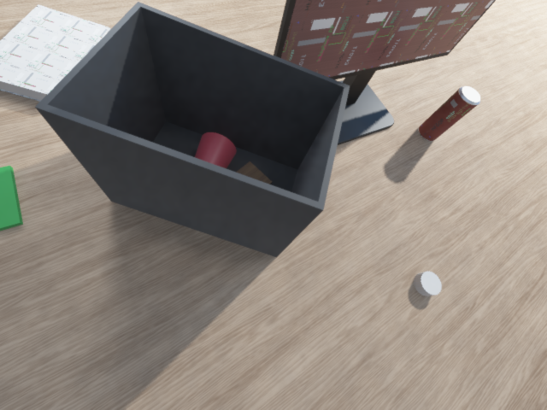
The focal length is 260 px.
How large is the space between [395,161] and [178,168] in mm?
526

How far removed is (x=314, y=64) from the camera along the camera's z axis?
455 millimetres

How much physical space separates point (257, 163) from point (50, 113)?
33.8 cm

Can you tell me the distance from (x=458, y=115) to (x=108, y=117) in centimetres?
68.8

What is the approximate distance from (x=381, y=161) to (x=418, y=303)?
1.024ft

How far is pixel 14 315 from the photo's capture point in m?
0.36

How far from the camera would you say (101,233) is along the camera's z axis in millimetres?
427

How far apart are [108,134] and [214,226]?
201mm

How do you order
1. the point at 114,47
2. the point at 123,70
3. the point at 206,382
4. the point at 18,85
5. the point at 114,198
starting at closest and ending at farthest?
the point at 114,47 < the point at 123,70 < the point at 206,382 < the point at 114,198 < the point at 18,85

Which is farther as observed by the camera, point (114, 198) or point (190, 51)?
point (114, 198)

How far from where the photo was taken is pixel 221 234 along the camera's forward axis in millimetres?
443

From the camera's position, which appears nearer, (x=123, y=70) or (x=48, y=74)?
(x=123, y=70)

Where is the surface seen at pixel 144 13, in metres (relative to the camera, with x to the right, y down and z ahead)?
(-0.169, -0.252, 0.348)

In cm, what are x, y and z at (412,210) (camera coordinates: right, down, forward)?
(30.5, 1.2, 58.1)

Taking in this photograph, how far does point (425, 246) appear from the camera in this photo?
550 mm

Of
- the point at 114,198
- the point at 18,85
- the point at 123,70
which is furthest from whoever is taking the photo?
the point at 18,85

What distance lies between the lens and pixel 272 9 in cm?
76.9

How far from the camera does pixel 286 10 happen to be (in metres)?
0.34

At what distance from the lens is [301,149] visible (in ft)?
1.63

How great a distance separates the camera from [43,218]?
41.8 centimetres

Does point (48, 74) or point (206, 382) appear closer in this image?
point (206, 382)

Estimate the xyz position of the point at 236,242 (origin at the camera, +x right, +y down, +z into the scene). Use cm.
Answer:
(-6.4, 6.4, 45.9)

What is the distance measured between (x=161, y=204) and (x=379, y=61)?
50.2 centimetres
